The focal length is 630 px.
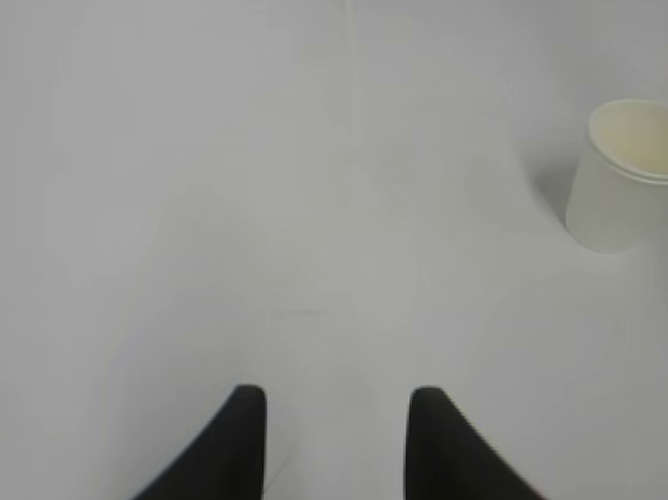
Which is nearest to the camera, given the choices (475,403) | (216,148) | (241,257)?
(475,403)

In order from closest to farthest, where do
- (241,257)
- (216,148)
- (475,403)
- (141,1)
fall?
(475,403)
(241,257)
(216,148)
(141,1)

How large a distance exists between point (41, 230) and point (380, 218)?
0.781ft

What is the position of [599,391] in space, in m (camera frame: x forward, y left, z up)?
(0.365, -0.152, -0.081)

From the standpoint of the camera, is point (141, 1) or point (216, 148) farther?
point (141, 1)

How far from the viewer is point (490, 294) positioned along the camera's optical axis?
1.336 feet

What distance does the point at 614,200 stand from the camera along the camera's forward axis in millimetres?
402

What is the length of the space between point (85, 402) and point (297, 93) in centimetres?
30.3

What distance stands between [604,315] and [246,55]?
0.373 metres

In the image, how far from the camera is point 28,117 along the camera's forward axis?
0.518 m

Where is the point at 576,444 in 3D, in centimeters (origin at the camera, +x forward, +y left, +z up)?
(34.6, -13.2, -10.6)

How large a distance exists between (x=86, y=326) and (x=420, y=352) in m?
0.207

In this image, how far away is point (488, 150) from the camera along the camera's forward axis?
19.39 inches

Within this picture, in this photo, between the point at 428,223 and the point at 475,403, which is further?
the point at 428,223

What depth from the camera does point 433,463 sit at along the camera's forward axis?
0.094 meters

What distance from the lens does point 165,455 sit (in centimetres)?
34.2

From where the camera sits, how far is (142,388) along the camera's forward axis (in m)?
0.367

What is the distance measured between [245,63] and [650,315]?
0.385 metres

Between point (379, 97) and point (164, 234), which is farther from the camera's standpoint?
point (379, 97)

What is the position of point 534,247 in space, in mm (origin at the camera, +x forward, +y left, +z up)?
(432, -137, 2)

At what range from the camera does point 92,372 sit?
0.374 meters

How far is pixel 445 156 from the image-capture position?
1.602 feet

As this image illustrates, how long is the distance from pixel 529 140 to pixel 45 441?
0.397m
